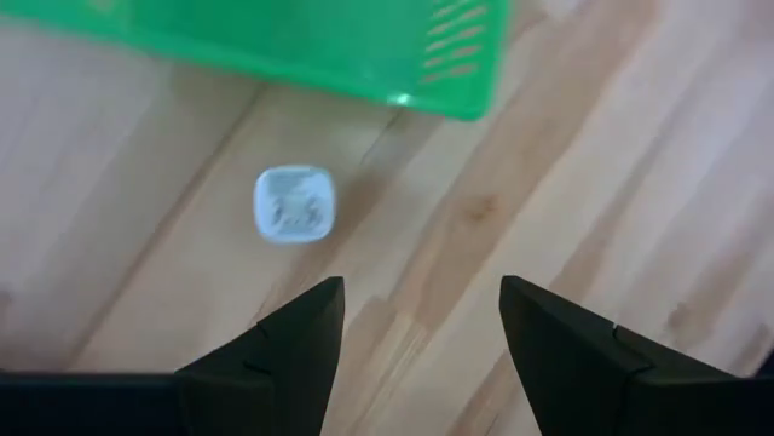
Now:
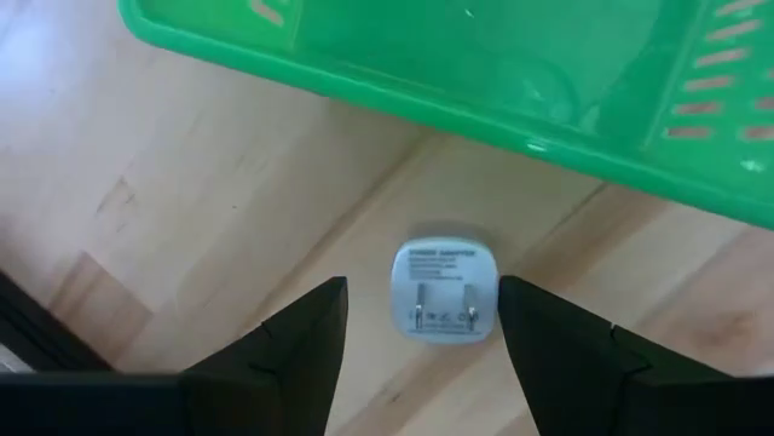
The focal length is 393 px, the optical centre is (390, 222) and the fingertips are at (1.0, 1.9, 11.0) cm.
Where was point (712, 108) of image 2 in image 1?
[438, 60]
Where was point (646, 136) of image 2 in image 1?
[413, 83]
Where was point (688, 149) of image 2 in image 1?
[431, 87]
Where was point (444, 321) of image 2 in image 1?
[298, 224]
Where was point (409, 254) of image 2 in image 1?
[268, 179]
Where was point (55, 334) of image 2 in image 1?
out of view
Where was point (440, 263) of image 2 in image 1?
[290, 184]
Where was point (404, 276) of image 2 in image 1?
[266, 196]
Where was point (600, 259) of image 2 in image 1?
[400, 173]
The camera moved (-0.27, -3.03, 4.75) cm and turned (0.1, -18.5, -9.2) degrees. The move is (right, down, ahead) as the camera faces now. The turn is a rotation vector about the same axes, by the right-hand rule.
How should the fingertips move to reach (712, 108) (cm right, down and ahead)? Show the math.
Match in image 1: (438, 60)
Lens distortion: small
Without the rotation = (438, 60) rotated by (-0.1, 18.5, 9.2) degrees = (606, 65)
Shift in x = 606 - 712 = -106 px
Pixels from centre = 606 - 390 = 216 px
Depth = (focal length * move right - pixels from centre * move ahead) / shift = (393 * (-0.27) - 216 * 4.75) / (-106) = (-106.11 - 1026) / (-106) = -1132.11 / (-106) = 10.7 cm
Right of the camera: about 8.9 cm
Down from the camera: about -3.2 cm
From the fingertips = (right, down, depth) - fingertips = (8.9, -3.2, 10.7) - (1.0, 1.9, 11.0) = (7.9, -5.1, -0.3) cm
Would the fingertips close on that exact spot? no
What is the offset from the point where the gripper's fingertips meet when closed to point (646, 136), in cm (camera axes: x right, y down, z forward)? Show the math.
Match in image 1: (413, 83)
Lens distortion: small
Without the rotation = (413, 83) rotated by (-0.1, 18.5, 9.2) degrees = (572, 89)
Shift in x = 572 - 646 = -74 px
Pixels from centre = 572 - 390 = 182 px
Depth = (focal length * move right - pixels from centre * move ahead) / shift = (393 * (-0.27) - 182 * 4.75) / (-74) = (-106.11 - 864.5) / (-74) = -970.61 / (-74) = 13.1 cm
Right of the camera = (x - centre x) * depth / focal length = (646 - 390) * 13.1 / 393 = 8.5 cm
Down from the camera = (y - centre y) * depth / focal length = (136 - 222) * 13.1 / 393 = -2.9 cm
From the fingertips = (right, down, depth) - fingertips = (8.5, -2.9, 13.1) - (1.0, 1.9, 11.0) = (7.5, -4.8, 2.1) cm
Would the fingertips close on that exact spot? no
